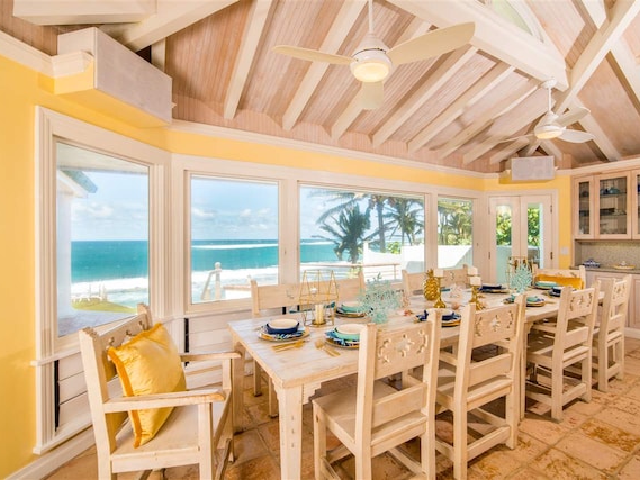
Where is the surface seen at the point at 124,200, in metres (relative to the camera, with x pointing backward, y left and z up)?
(-2.57, 1.57, 0.32)

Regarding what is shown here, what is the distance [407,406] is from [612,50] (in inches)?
151

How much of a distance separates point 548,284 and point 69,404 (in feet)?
13.5

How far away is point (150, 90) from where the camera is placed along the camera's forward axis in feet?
7.56

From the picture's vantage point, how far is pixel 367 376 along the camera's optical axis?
1327 mm

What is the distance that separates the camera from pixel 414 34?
2454 millimetres

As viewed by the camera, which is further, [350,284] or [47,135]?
[350,284]

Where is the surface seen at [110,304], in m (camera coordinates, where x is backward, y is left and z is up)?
(-2.49, 1.62, -0.50)

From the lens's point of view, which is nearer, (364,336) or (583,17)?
(364,336)

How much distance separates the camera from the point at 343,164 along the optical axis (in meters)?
3.81

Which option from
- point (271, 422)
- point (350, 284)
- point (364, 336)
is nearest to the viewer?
point (364, 336)

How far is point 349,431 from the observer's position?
1.45 metres

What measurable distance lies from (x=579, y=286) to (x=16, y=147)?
4475 millimetres

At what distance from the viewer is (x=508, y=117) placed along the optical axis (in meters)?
3.97

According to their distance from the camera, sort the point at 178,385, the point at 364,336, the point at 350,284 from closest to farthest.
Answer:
the point at 364,336 < the point at 178,385 < the point at 350,284

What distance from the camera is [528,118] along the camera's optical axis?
391cm

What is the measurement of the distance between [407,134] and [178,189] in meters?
2.92

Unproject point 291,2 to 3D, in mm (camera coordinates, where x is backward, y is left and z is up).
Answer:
(-2186, 191, 1650)

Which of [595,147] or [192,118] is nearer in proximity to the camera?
[192,118]

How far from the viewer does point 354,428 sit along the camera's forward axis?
1455mm

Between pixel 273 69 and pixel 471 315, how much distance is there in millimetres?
2521

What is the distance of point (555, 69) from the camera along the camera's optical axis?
3.09 metres

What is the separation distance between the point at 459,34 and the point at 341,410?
2059 mm
